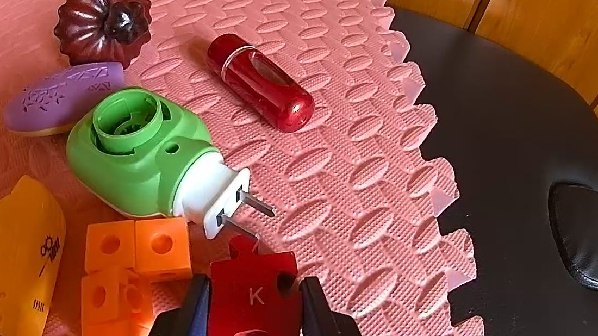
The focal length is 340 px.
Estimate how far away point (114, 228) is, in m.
0.116
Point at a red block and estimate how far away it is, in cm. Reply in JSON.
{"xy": [249, 301], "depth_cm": 11.1}
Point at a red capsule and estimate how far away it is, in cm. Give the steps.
Pixel: (245, 70)
Endpoints: (244, 100), (275, 63)
Span in pixels = sqrt((275 - 244)^2 + (100 - 63)^2) = 48 px
Physical span: about 2.5 cm
Distance from the camera = focal length * physical span / span in pixels = 340 * 2.5 / 48 = 17.7 cm
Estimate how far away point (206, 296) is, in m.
0.105
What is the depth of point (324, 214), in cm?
14.9
